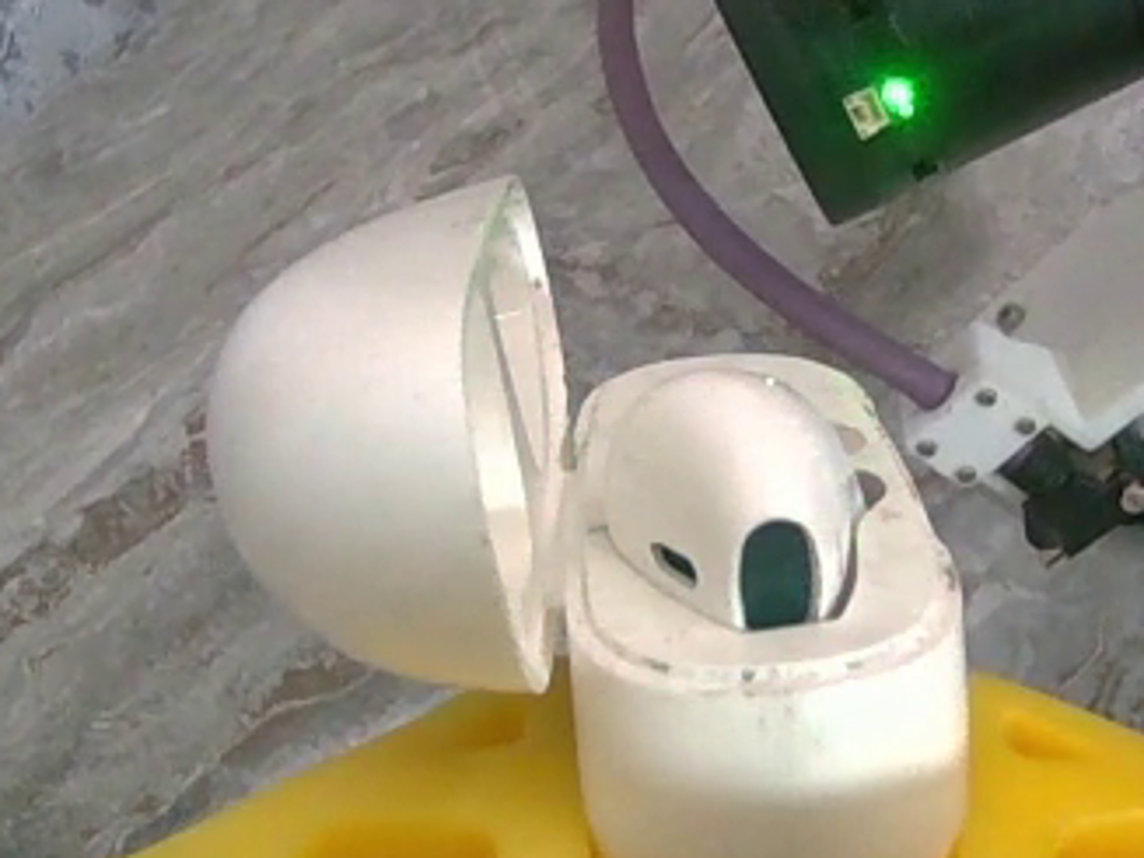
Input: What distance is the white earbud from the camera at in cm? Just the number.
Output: 6.6
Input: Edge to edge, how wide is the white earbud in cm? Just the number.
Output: 1.3
